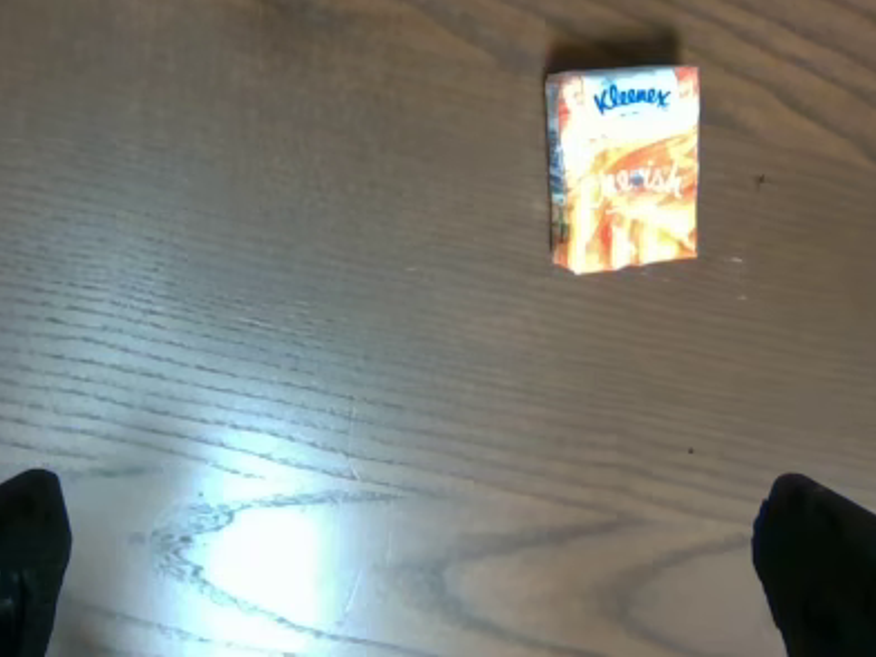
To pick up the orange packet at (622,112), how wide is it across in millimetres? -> 56
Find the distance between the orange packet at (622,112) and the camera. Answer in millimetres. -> 261
